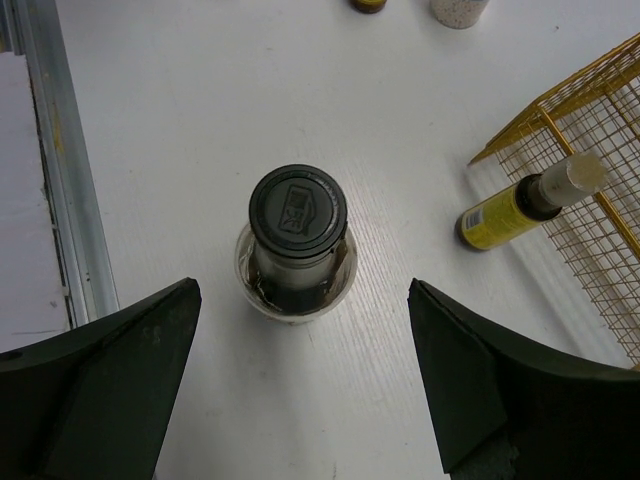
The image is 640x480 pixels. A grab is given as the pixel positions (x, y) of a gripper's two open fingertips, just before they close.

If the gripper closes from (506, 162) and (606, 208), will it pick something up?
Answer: Yes

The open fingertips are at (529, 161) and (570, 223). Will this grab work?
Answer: Yes

